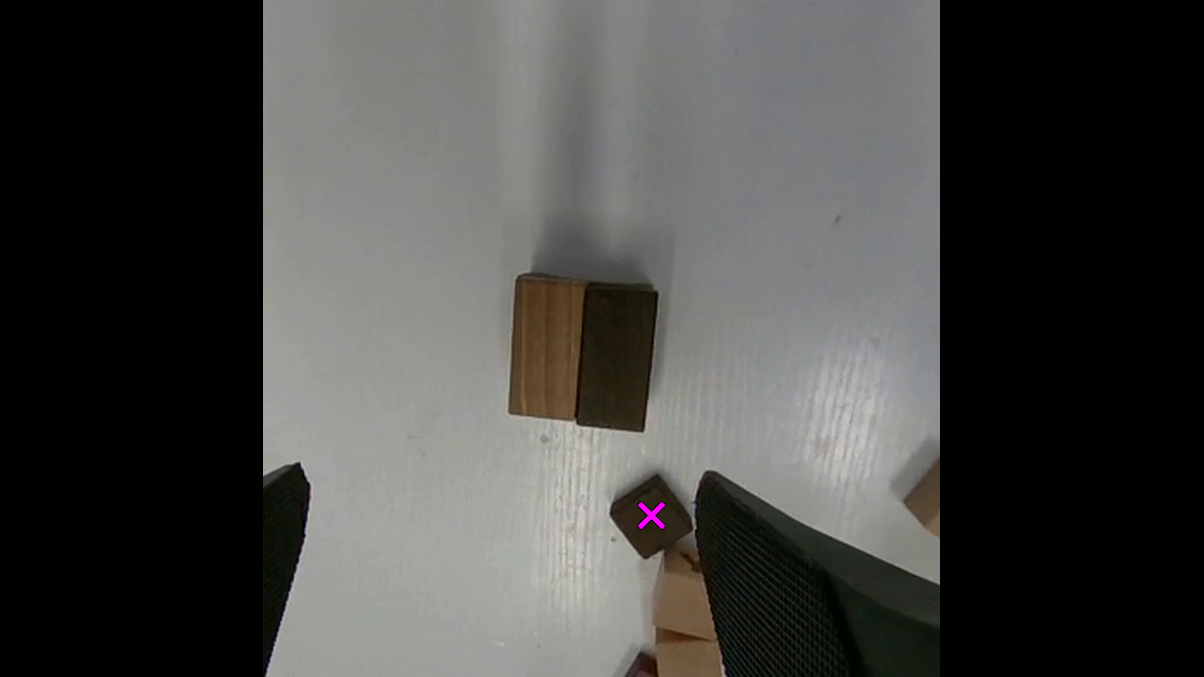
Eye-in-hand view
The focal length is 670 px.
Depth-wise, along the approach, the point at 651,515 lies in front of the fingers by eight centimetres.
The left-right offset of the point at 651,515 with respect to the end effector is seven centimetres to the right.
